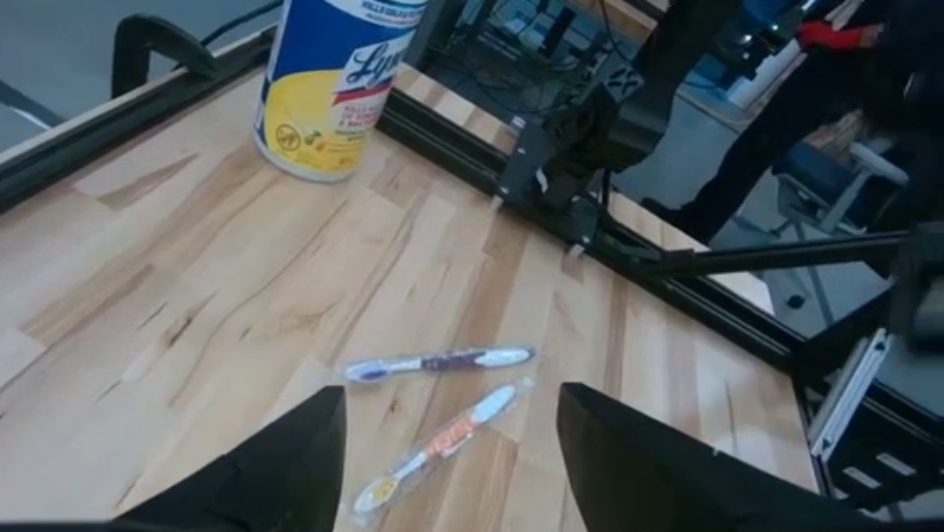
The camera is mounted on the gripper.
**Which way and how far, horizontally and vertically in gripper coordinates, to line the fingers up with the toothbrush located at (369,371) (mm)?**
Left: 41 mm / down: 134 mm.

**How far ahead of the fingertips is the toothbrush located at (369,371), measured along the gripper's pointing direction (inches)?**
Around 10.6 in.

